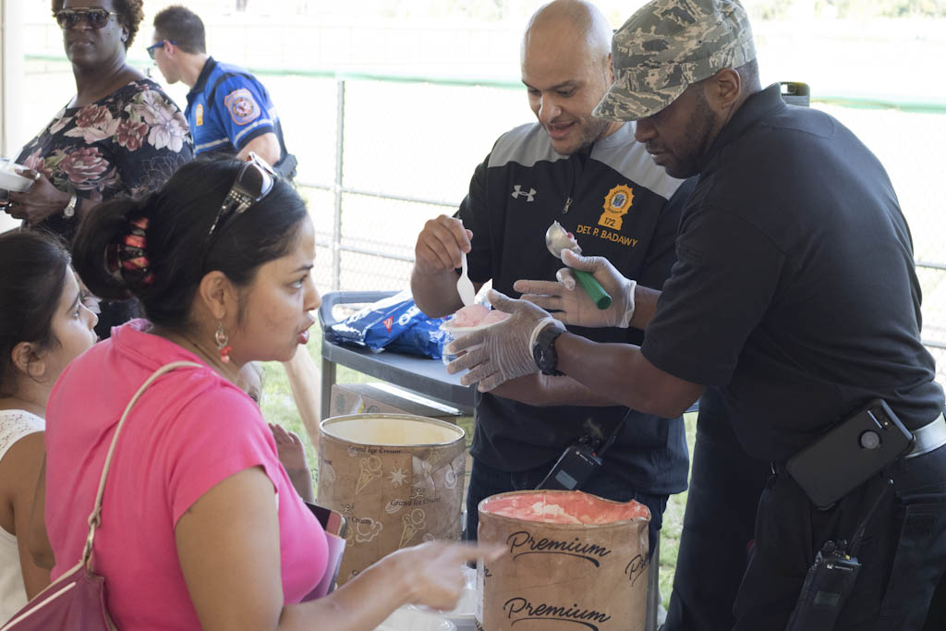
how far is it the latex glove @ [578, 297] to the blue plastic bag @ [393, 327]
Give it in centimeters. Approx. 66.4 centimeters
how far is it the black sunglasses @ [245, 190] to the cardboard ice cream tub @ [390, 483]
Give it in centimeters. Approx. 50.3 centimeters
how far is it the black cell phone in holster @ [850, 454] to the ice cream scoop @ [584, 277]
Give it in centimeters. Approx. 50.3 centimeters
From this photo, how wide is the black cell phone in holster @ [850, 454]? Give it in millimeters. Approx. 86 millimeters
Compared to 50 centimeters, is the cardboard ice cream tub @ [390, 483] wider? No
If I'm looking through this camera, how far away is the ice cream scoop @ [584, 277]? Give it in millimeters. Approx. 2309 millimeters
